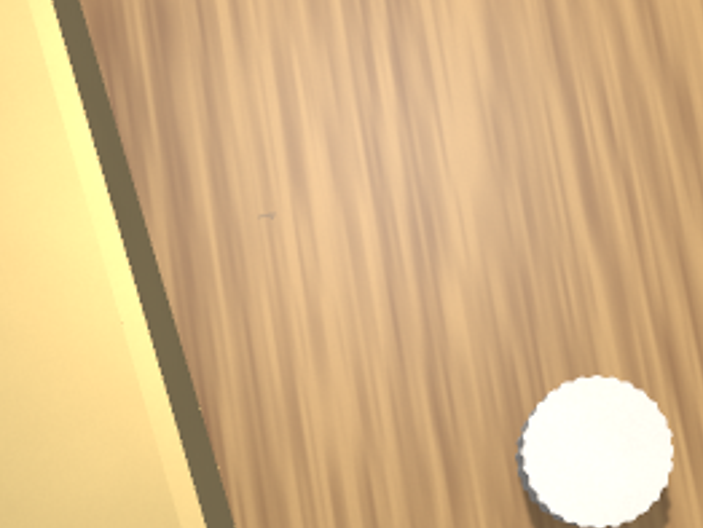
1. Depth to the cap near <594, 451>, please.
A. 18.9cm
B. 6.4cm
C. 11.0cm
A
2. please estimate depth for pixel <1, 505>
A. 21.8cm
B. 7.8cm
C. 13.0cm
A
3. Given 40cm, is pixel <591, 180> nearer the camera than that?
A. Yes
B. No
A
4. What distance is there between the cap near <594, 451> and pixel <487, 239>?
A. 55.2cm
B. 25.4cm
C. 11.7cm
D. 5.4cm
D
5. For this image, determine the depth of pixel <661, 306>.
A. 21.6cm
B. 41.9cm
A
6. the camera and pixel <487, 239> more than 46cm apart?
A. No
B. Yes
A
